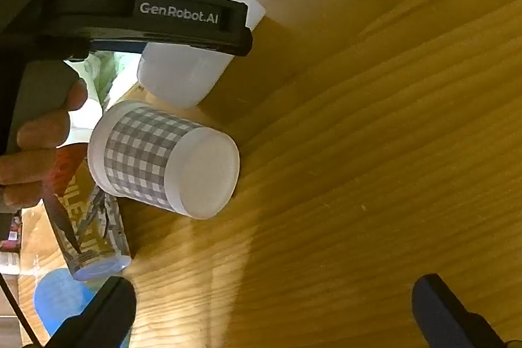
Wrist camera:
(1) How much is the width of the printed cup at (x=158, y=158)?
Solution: 5.4 cm
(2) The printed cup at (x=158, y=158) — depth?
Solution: 17.8 cm
